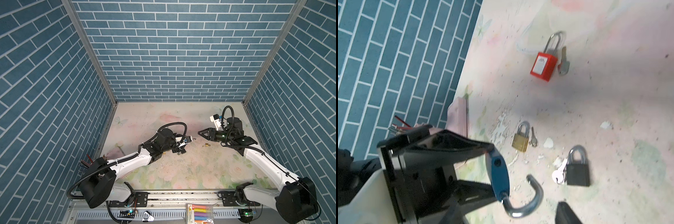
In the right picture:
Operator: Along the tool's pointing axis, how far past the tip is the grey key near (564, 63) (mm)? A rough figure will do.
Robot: 284 mm
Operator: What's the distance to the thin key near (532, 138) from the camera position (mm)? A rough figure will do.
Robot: 373 mm
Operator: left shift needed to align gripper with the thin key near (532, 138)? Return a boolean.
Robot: False
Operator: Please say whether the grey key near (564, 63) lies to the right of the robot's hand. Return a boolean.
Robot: True
